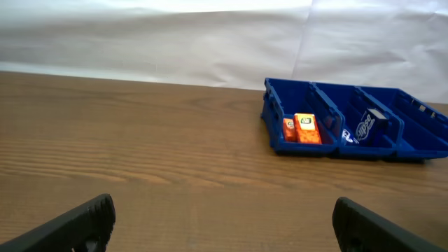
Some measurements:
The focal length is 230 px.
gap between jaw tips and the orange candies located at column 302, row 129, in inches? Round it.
The gap is 13 inches.
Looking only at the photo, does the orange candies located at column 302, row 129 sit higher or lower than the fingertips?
The orange candies located at column 302, row 129 is higher in the photo.
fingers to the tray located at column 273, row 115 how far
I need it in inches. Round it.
I estimate 13 inches.
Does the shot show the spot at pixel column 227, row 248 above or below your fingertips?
The spot at pixel column 227, row 248 appears below the fingertips in the shot.
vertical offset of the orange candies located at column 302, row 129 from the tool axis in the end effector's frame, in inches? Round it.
The gripper should go 4 inches down.
